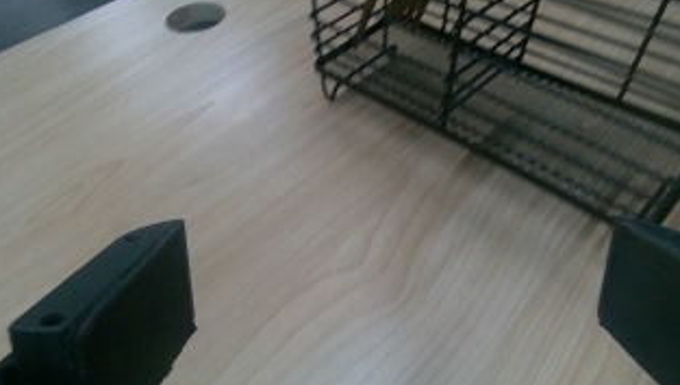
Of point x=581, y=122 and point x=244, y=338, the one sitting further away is point x=581, y=122.
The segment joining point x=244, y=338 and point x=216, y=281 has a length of 0.034 meters.
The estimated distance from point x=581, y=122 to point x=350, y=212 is 0.157 meters.
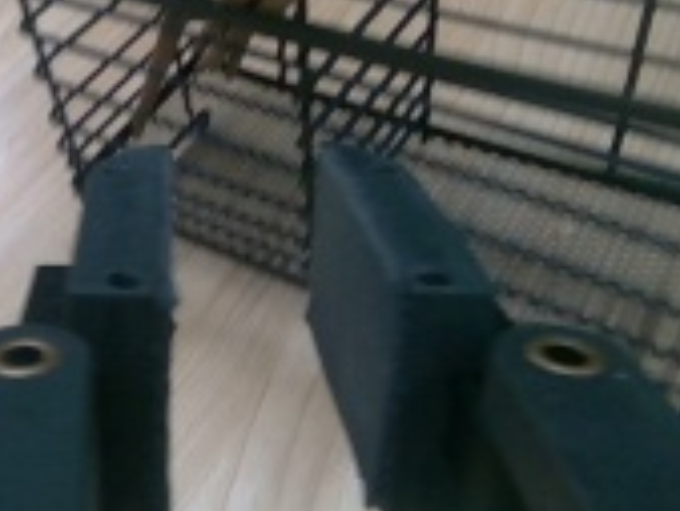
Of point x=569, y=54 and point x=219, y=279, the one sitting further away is point x=569, y=54.
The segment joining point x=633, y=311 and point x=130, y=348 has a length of 0.244 meters.
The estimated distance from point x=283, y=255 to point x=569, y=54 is 0.154 meters.
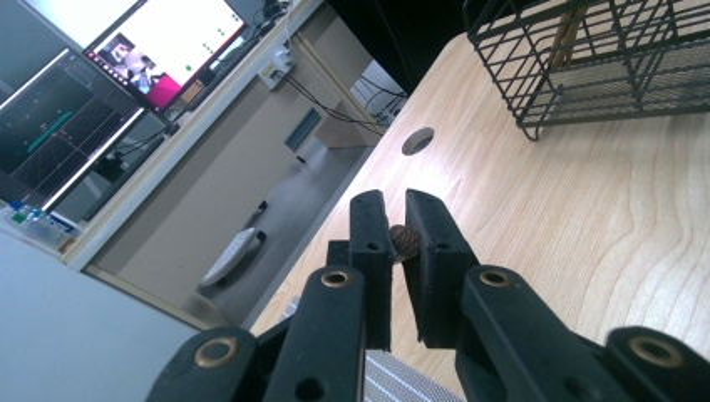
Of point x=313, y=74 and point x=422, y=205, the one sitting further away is point x=313, y=74.
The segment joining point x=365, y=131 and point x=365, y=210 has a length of 1.784 meters.
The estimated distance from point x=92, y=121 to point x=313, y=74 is 0.927 meters.
